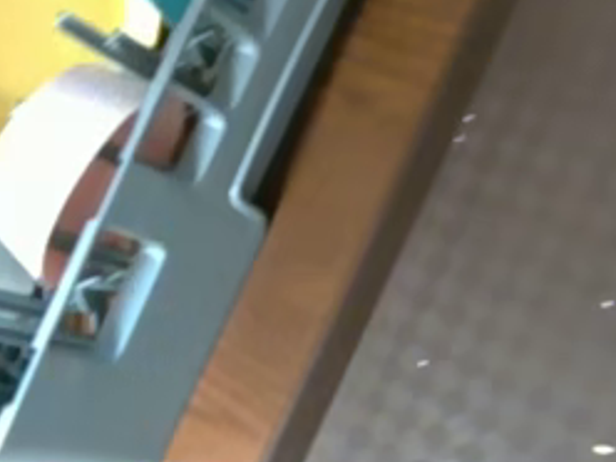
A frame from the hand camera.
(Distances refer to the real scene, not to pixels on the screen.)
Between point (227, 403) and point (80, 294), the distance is 9.9 cm.
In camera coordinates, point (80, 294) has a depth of 37.4 cm.
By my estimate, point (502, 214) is 36.0 cm from the camera.
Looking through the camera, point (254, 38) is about 39.5 cm away.
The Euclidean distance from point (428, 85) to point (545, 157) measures 7.8 cm.
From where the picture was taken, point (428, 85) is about 40.5 cm away.
